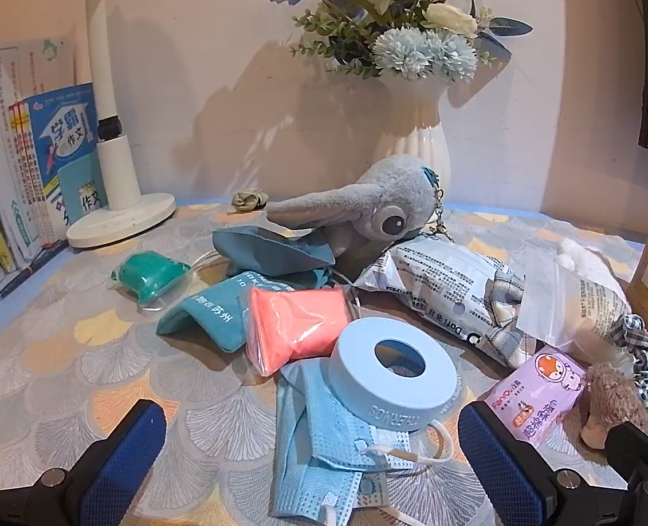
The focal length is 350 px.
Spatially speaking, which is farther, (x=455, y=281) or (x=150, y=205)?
(x=150, y=205)

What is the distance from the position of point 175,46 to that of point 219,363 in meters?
0.43

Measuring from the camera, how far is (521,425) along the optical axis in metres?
0.14

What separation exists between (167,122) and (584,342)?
1.751 feet

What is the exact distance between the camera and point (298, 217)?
0.23 metres

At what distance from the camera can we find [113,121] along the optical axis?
0.39 m

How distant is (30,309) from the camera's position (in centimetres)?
24.5

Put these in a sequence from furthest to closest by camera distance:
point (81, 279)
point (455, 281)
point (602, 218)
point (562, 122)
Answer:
point (602, 218), point (562, 122), point (81, 279), point (455, 281)

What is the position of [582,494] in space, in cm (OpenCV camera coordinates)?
(6.0, 5.0, 5.1)

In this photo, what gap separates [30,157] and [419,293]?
46.4 cm

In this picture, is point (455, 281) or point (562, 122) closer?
point (455, 281)

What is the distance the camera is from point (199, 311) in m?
0.19

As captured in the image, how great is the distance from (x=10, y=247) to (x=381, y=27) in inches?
19.89

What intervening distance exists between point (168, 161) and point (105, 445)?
478 millimetres

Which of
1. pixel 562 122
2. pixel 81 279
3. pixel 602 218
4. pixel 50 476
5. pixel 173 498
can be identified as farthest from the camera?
pixel 602 218

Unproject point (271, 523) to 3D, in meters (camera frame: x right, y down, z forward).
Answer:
(-0.022, 0.110, 0.119)

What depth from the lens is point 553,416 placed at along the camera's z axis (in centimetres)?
14.0

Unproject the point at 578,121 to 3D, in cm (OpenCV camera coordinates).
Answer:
(38.1, -22.4, 39.8)

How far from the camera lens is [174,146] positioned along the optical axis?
45.9 centimetres

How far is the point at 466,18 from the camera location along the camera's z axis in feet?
0.90

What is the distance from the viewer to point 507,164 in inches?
17.61

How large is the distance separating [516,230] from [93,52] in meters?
0.59
